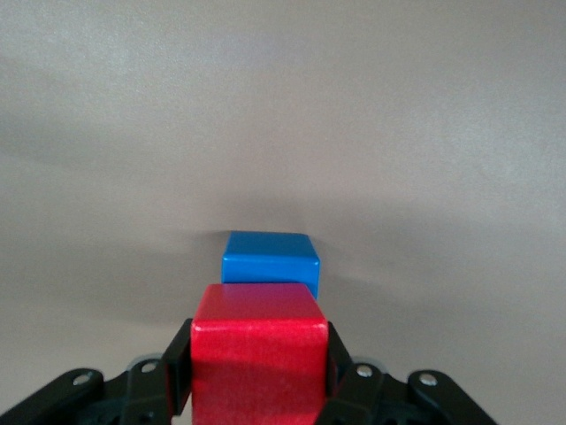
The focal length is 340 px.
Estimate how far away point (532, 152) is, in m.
0.22
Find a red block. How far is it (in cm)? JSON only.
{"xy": [258, 363], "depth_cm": 12.8}
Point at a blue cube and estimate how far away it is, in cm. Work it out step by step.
Location: (270, 258)
Edges: (223, 252), (320, 268)
Span in the image = sqrt((320 - 223)^2 + (268 - 252)^2) = 98 px
True span ≈ 5.0 cm
Distance from the camera = focal length * true span / span in the image = 340 * 5.0 / 98 = 17.3 cm
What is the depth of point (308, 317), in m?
0.13
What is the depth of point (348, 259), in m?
0.22
